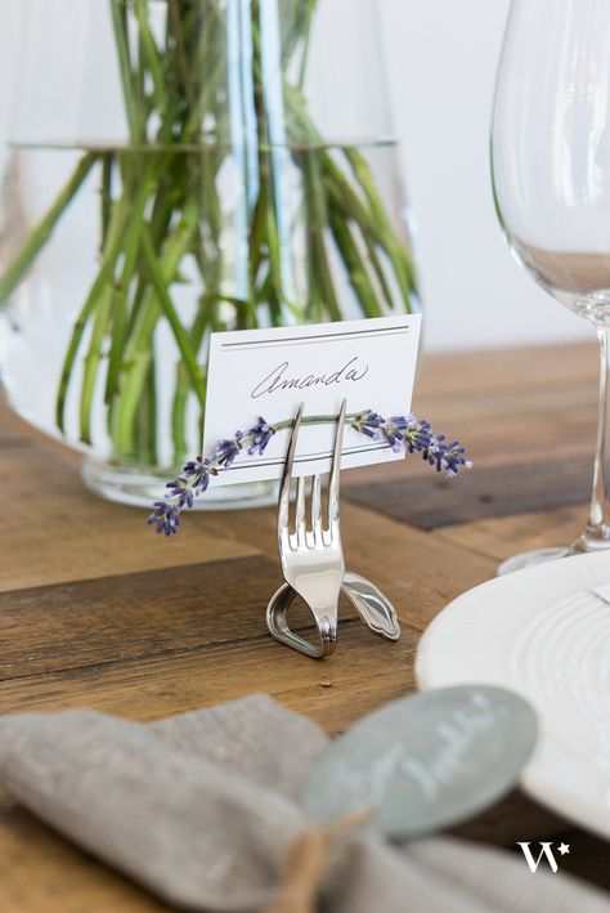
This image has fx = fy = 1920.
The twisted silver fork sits 30.3 in from the camera.
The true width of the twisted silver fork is 1.0 in.
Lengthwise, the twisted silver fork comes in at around 3.9 in.
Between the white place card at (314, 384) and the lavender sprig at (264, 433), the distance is 1.3 in.
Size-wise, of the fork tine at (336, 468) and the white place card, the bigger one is the white place card.
